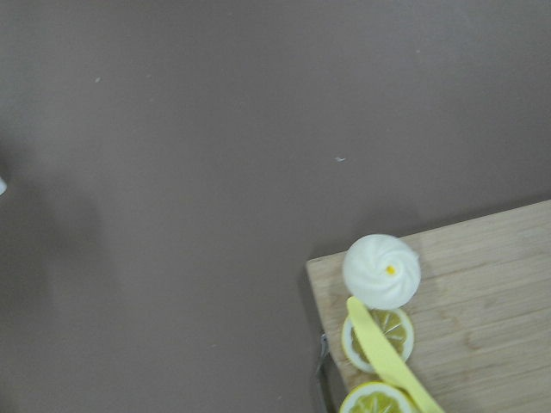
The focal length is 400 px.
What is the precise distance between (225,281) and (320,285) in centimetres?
8.1

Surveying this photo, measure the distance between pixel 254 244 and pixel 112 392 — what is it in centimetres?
17.0

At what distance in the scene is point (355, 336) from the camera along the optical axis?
0.32 metres

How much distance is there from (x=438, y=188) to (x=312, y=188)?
113 mm

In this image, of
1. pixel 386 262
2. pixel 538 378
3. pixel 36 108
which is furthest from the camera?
pixel 36 108

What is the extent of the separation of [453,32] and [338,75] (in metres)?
0.12

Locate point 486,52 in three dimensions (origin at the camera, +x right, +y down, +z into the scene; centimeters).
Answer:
(20.0, -14.9, 37.9)

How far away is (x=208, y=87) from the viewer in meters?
0.37

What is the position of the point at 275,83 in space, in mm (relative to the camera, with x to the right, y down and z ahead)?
(0, -117, 371)

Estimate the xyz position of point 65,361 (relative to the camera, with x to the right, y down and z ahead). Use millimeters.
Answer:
(-177, 128, 335)

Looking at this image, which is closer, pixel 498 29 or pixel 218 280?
pixel 218 280

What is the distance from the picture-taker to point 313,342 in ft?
1.12

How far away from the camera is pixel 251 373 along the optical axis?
336 millimetres

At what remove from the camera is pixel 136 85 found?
0.37 metres

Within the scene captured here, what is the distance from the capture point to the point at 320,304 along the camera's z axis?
33.0 cm

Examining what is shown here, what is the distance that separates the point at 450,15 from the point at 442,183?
6.51 inches

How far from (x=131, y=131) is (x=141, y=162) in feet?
0.10

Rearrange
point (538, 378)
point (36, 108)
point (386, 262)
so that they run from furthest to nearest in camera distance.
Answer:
1. point (36, 108)
2. point (538, 378)
3. point (386, 262)

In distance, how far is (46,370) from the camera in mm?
334

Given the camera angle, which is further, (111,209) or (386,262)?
(111,209)

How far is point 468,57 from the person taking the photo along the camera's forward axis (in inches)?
14.90

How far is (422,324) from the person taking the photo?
1.082 ft

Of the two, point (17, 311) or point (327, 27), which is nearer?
point (17, 311)
